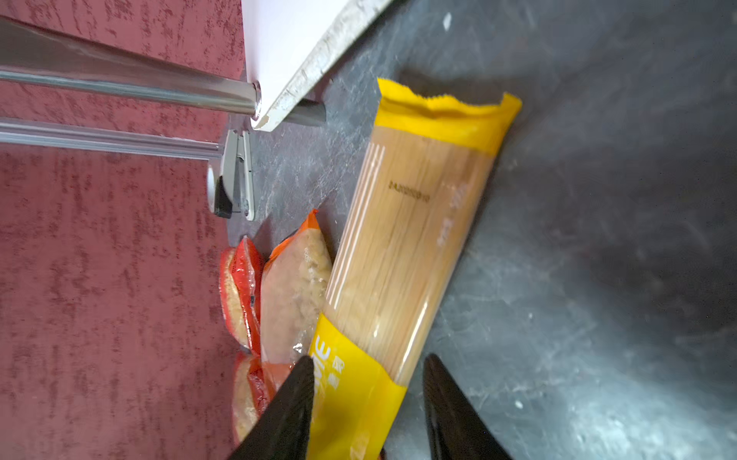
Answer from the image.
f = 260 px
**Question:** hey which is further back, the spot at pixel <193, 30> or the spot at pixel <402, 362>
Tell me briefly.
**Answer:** Looks like the spot at pixel <193, 30>.

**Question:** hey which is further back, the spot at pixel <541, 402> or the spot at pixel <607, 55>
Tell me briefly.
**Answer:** Looks like the spot at pixel <541, 402>.

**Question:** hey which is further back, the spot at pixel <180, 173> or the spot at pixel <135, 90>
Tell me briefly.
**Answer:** Looks like the spot at pixel <180, 173>.

